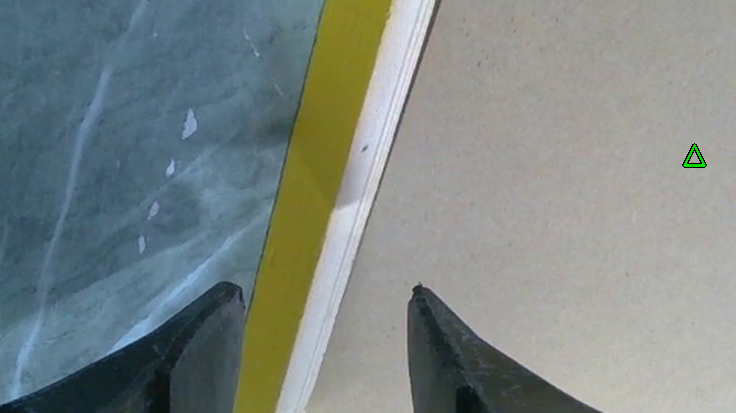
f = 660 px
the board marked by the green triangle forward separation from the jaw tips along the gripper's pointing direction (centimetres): 7.4
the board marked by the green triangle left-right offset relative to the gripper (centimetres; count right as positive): +12.1
